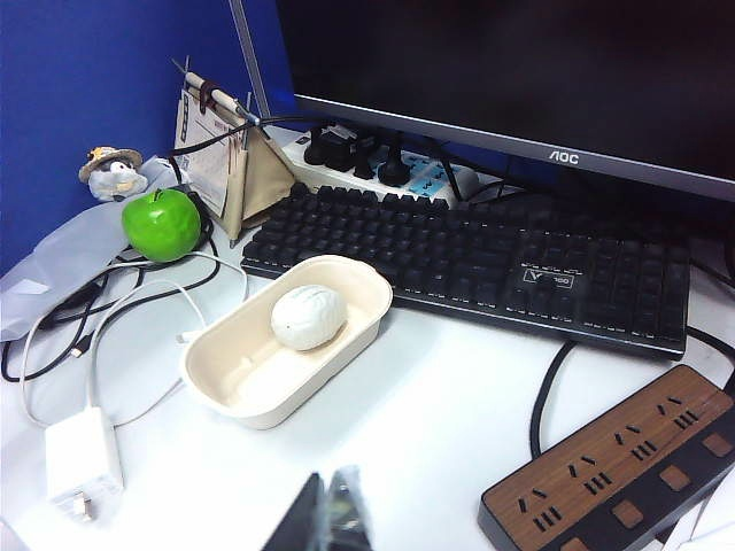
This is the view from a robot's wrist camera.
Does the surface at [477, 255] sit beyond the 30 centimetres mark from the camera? Yes.
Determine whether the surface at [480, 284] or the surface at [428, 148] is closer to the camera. The surface at [480, 284], by the look of it.
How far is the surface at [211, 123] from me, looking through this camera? Somewhere near 61.9 centimetres.
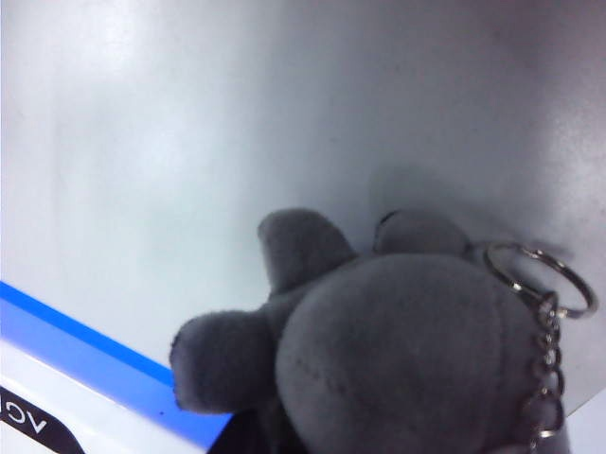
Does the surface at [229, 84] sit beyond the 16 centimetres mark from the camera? No.
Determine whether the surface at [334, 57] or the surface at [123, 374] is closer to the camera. The surface at [334, 57], by the look of it.
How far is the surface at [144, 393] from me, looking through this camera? Somewhere near 19.2 centimetres.
